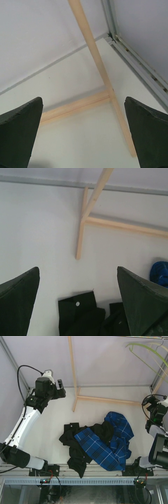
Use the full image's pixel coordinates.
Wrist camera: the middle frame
How far is the fingertip position from the black garment @ [79, 317] in centimeters?
Answer:
31.6
